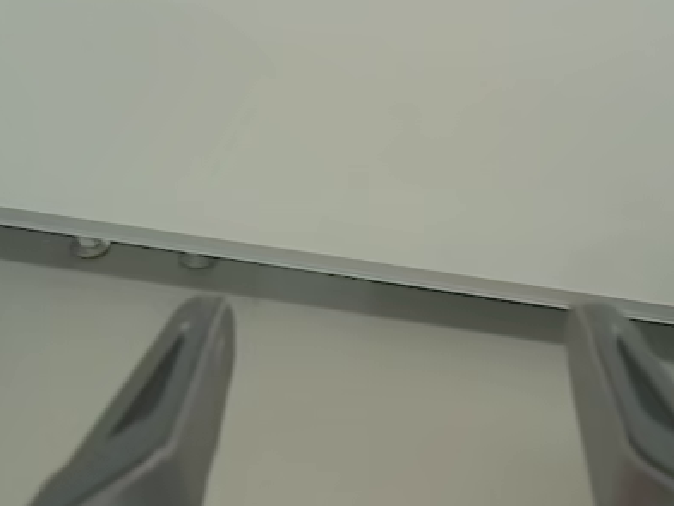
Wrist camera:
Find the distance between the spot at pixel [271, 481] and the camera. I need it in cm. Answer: roughly 64.5 cm
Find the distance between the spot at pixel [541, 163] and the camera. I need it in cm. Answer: roughly 65.1 cm
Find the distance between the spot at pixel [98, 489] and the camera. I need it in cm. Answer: roughly 8.1 cm
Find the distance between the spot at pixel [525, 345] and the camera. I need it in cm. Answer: roughly 77.4 cm
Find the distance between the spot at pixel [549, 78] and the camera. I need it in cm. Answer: roughly 60.8 cm
